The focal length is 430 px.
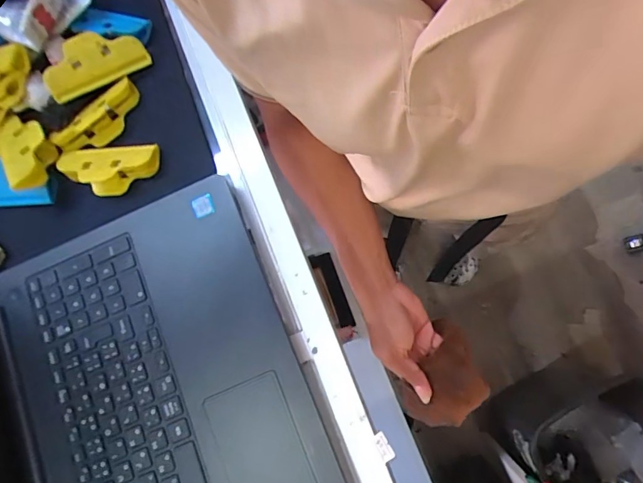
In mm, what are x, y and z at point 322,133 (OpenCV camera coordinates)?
(1, -88, 353)

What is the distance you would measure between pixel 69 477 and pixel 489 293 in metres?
1.260

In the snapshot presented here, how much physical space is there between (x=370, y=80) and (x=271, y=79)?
0.087m

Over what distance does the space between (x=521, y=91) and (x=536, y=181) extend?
0.118m

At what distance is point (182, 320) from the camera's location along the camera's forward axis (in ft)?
1.245

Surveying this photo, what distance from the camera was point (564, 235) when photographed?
139.5 centimetres

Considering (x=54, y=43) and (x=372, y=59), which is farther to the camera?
(x=54, y=43)

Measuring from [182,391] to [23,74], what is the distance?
34.5 centimetres

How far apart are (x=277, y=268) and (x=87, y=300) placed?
0.173 m

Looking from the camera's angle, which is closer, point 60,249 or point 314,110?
point 314,110

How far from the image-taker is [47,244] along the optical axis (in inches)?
16.05

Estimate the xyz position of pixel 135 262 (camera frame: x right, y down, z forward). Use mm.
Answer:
(-167, 19, 390)

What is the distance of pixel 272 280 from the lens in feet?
1.276

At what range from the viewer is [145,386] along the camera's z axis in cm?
36.7

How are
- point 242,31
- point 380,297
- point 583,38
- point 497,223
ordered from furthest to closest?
point 497,223
point 380,297
point 242,31
point 583,38

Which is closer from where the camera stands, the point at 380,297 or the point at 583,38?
the point at 583,38

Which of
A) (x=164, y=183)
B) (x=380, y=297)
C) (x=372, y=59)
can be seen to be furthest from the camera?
(x=380, y=297)

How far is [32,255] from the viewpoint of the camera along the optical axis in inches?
15.97

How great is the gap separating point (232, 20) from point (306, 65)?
0.055 m

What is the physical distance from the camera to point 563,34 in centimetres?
19.5

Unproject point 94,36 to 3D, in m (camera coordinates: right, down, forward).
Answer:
(-0.221, -0.199, 0.422)

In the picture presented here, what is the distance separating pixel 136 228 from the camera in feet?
1.309

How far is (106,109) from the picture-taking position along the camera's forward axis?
42.9cm
